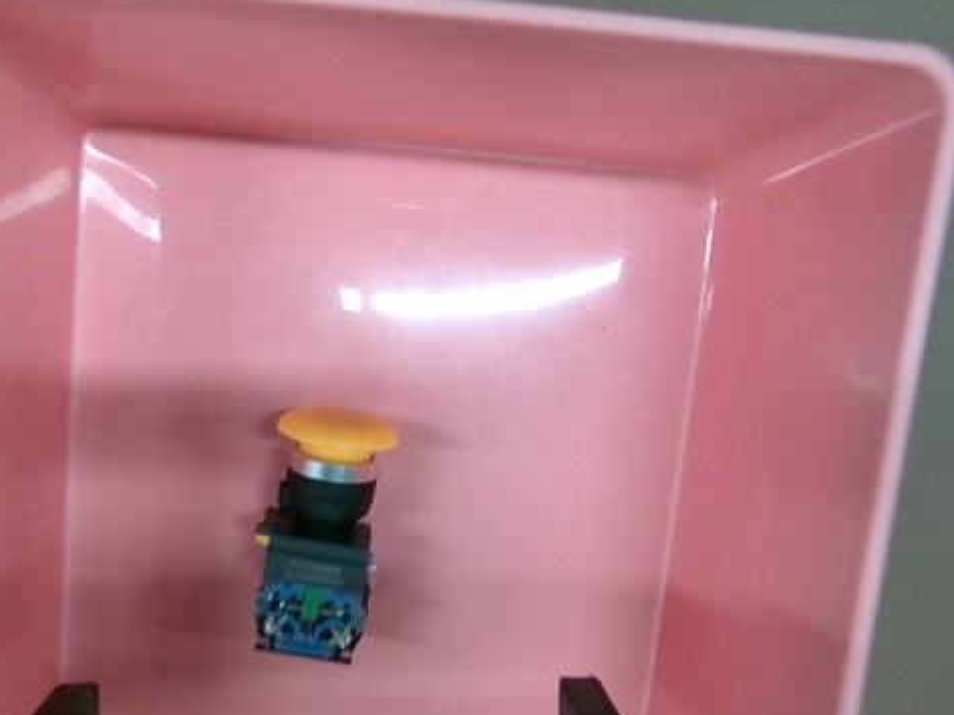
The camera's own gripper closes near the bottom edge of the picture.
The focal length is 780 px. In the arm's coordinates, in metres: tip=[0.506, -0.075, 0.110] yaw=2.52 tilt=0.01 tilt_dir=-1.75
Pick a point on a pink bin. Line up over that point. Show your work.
Pink bin: at (614, 254)
Spot straight below the gripper: (345, 568)
Gap right in the picture ≈ 0.093 m
Gap up in the picture ≈ 0.100 m
Picture right, in the arm's axes = (cos(yaw), sin(yaw)) = (cos(2.52), sin(2.52)) = (-0.813, 0.582)
Picture up, in the arm's axes = (-sin(yaw), cos(yaw)) = (-0.582, -0.813)
Move = gap right * picture right + gap up * picture up = 0.093 * (-0.813, 0.582) + 0.100 * (-0.582, -0.813) = (-0.134, -0.027) m
Goal = tip + move = (0.506, -0.075) + (-0.134, -0.027) = (0.372, -0.102) m
Distance to move = sqrt((-0.134)^2 + (-0.027)^2) = 0.137 m
Lined up to begin with (within 0.02 m)? 0.137 >= 0.02, so no
